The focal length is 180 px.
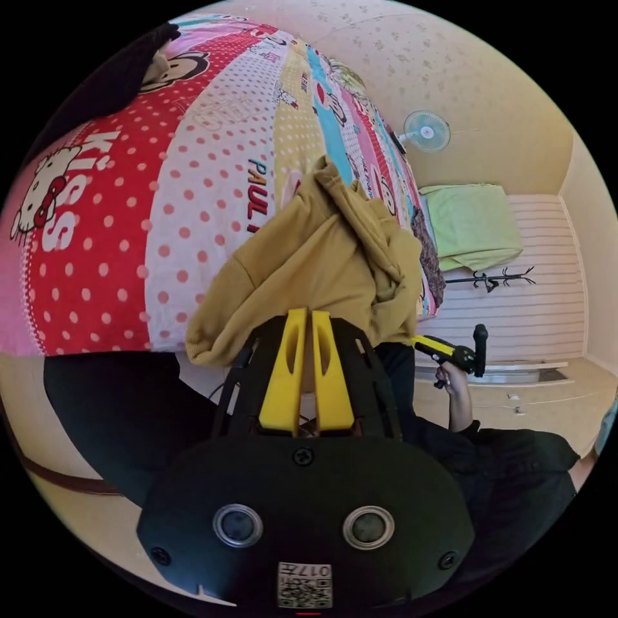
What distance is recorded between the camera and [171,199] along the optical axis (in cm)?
8.8

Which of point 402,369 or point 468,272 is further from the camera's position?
point 468,272

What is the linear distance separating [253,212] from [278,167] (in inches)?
3.15

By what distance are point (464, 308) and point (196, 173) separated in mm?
2749

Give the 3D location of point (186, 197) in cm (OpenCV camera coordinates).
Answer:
(-9.1, -8.5, 9.6)

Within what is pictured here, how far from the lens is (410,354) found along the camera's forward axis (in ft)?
1.688

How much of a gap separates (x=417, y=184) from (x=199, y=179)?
2.520 metres

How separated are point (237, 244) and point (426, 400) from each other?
158.0 cm

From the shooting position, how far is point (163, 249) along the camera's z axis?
91mm

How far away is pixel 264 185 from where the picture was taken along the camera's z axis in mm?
147

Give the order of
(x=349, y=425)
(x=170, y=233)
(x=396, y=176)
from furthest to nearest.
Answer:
(x=396, y=176) > (x=170, y=233) > (x=349, y=425)

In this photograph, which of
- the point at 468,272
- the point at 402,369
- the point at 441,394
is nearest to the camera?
the point at 402,369

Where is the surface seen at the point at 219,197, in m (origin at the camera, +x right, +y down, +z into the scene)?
(-0.073, -0.094, 0.115)

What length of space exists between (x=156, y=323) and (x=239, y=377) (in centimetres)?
8.6

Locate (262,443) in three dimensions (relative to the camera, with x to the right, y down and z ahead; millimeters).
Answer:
(-16, 41, 48)

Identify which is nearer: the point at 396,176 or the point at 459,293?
the point at 396,176

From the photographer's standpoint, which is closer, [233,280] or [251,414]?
[251,414]

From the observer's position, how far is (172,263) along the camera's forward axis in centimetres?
9.8

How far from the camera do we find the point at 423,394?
1.255m

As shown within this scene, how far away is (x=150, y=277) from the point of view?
0.088 metres

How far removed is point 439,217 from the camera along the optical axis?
1594 mm

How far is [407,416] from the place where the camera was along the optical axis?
0.369 meters

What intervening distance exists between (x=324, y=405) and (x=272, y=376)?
0.026 meters
